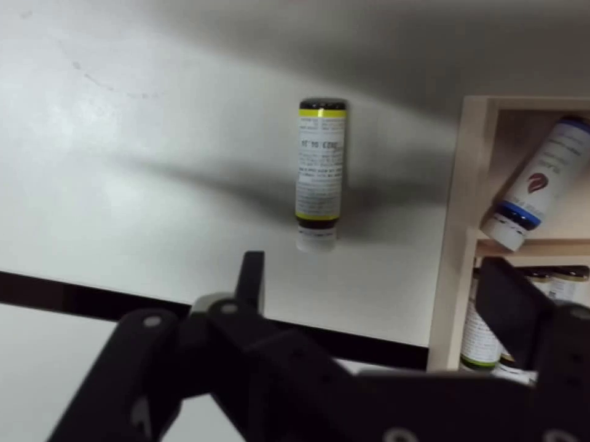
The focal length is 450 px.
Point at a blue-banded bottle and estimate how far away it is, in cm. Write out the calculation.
Position in the image: (549, 175)
Opposite edges: (497, 243), (588, 121)
Size in the image = √((588 - 497)² + (243 - 121)²) = 152 px
Real size ≈ 7.8 cm
Depth = focal length · real size / size in the image = 450 · 7.8 / 152 = 23.1 cm
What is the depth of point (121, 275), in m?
0.253
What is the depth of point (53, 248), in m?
0.244
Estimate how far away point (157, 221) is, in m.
0.247
